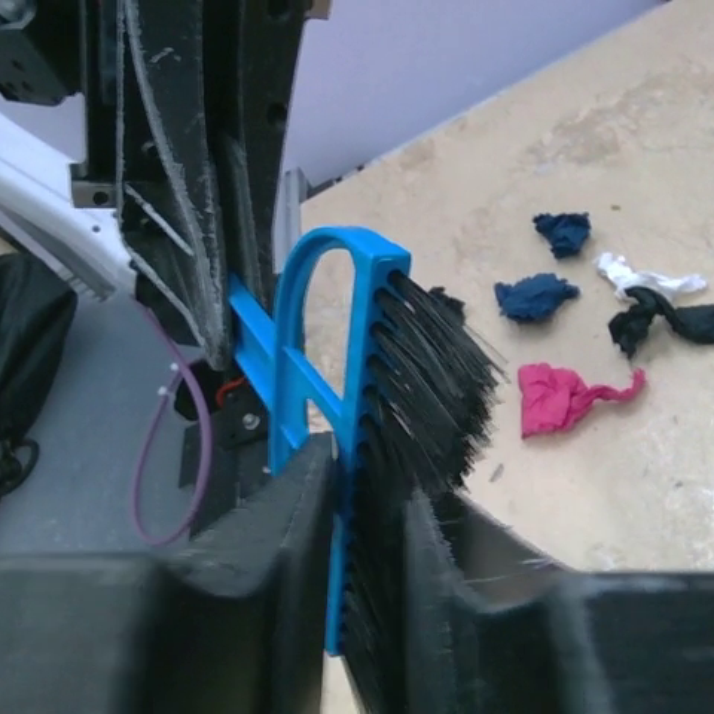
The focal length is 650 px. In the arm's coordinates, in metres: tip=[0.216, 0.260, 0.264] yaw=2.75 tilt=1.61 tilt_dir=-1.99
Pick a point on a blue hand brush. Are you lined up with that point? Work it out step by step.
Blue hand brush: at (406, 415)
Spot straight below the gripper: below the image
Error right in the image ≈ 0.024 m
Error up in the image ≈ -0.010 m (measured in the arm's xy plane; from this camera angle, the point appears above the landing spot)
Image right, in the arm's axes = (cos(yaw), sin(yaw)) = (cos(2.75), sin(2.75)) = (-0.924, 0.382)
Image up, in the arm's axes = (-sin(yaw), cos(yaw)) = (-0.382, -0.924)
Move = error right × image right + error up × image up = 0.024 × (-0.924, 0.382) + (-0.010) × (-0.382, -0.924) = (-0.018, 0.018) m
Target = tip + move = (0.216, 0.260) + (-0.018, 0.018) = (0.198, 0.278) m
Length of the move = √((-0.018)² + 0.018²) = 0.025 m
Lined up (within 0.02 m)? 0.025 ≥ 0.02, so no
